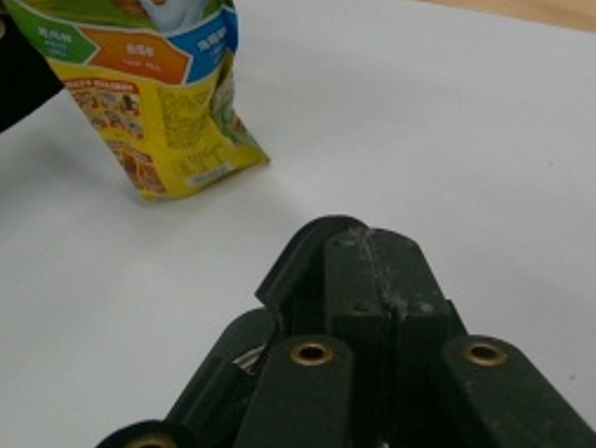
In this picture, how far from the camera is point (x=488, y=147)?
[1] 12.5 inches
[2] 26.8 inches
[3] 57.2 inches
1
I'd like the distance from the camera to point (x=208, y=288).
[1] 12.4 inches
[2] 19.4 inches
1
Verify: point (x=535, y=286) has smaller depth from the camera than point (x=104, y=317).
[1] No
[2] Yes
2
